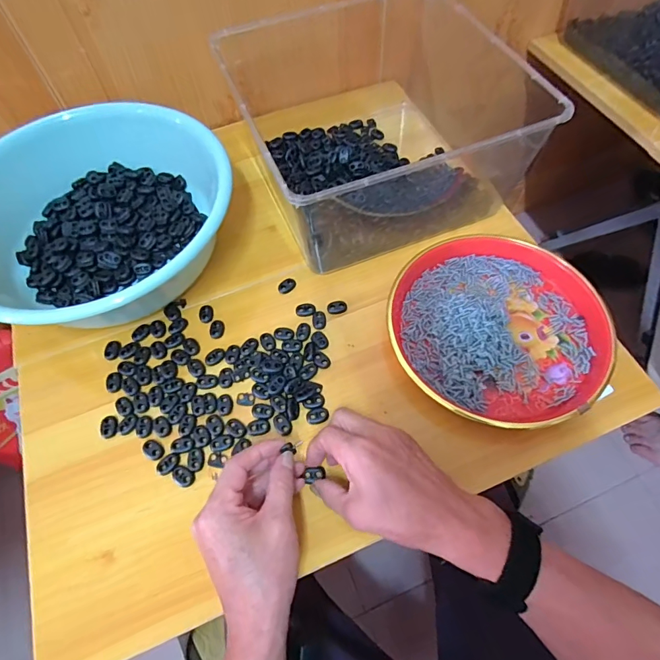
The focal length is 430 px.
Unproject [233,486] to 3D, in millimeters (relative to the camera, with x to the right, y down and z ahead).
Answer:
(-72, 117, 322)

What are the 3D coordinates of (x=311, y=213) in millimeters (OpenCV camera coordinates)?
(-22, -139, 510)

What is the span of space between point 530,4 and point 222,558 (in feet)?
2.698

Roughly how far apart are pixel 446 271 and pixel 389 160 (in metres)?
0.184

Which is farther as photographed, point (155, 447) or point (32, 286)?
point (32, 286)

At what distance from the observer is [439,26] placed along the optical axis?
63.9 cm

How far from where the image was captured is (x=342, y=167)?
538 millimetres

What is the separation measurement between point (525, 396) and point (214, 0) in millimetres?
552

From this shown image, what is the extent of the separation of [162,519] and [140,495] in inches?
1.20

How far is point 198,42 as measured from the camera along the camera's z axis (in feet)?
1.714

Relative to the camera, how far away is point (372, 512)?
1.057ft

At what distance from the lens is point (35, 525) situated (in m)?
0.370

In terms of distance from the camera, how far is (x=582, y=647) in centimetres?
28.3

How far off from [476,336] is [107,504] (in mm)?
380

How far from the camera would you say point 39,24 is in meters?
0.442

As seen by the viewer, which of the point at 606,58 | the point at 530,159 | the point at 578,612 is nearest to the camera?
the point at 578,612

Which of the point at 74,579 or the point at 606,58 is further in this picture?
the point at 606,58

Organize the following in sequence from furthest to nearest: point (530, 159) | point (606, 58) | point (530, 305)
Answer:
point (530, 159), point (606, 58), point (530, 305)

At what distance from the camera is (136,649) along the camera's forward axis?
0.333 m

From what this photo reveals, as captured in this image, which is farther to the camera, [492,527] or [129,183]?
[129,183]

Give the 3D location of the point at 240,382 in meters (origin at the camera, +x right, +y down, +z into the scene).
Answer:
(-0.091, 0.053, 0.435)

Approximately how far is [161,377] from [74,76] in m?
0.370

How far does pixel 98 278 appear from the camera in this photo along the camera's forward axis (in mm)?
478
